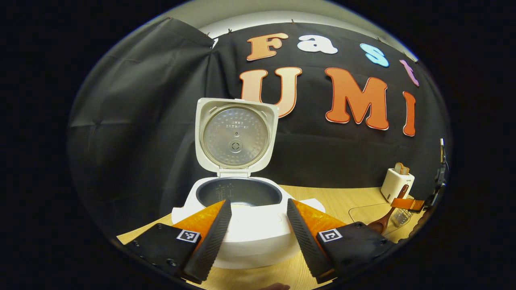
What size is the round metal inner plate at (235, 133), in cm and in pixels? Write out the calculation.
Actual size ≈ 19.5 cm
Opposite edges: (204, 146), (266, 127)
Size in pixels = √((266 − 204)² + (146 − 127)²) = 65 px
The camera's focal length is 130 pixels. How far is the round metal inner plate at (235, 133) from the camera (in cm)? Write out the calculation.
Distance = focal length × actual size / size in pixels = 130 × 19.5 / 65 = 39.0 cm
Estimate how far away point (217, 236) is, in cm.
8.2
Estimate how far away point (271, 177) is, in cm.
67.1
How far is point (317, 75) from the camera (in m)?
0.47
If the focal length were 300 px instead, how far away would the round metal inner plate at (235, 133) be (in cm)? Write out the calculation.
Distance = focal length × actual size / size in pixels = 300 × 19.5 / 65 = 90.0 cm
